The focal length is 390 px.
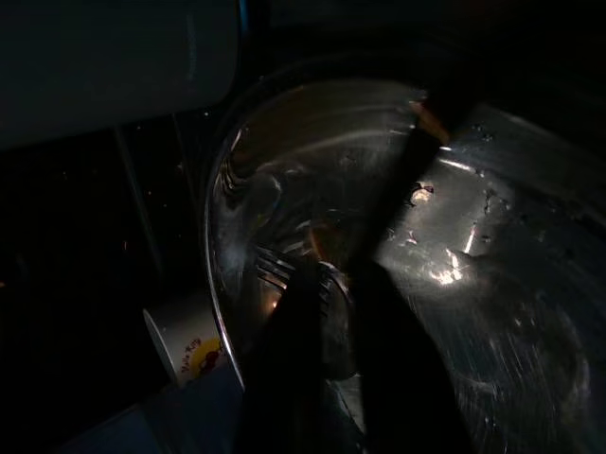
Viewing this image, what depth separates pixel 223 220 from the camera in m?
0.184

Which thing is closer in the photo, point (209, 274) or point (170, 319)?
point (209, 274)

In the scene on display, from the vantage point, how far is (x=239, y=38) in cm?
23.3

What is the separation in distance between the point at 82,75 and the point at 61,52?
0.041ft

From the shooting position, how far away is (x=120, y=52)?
19.1 cm

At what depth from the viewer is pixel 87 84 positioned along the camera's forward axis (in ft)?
0.621

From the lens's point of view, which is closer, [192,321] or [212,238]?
[212,238]

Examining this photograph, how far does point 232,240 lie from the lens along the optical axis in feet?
0.619

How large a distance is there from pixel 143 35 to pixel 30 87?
5.8 cm

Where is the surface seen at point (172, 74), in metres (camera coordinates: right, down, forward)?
(-0.074, -0.084, 0.213)

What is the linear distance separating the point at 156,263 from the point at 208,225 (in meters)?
0.236

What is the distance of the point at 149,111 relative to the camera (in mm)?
220

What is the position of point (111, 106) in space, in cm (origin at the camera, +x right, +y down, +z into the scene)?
(-10.4, -6.4, 20.4)

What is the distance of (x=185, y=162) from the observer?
36.6cm

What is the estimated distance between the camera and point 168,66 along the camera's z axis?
0.210 m

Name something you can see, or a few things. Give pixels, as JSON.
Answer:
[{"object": "fork", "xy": [284, 270]}]

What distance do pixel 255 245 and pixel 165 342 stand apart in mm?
202
